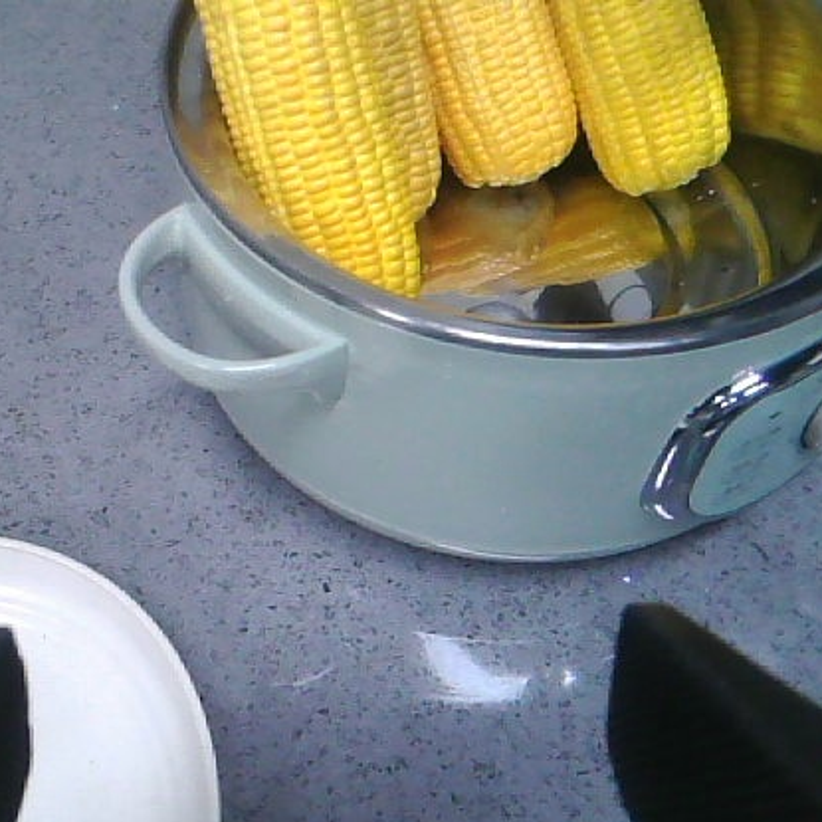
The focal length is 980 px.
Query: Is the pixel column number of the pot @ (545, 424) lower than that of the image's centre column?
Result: no
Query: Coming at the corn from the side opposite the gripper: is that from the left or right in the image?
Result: right
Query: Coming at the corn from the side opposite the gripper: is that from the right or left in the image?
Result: right
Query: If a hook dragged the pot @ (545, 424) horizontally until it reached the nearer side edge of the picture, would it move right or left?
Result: right
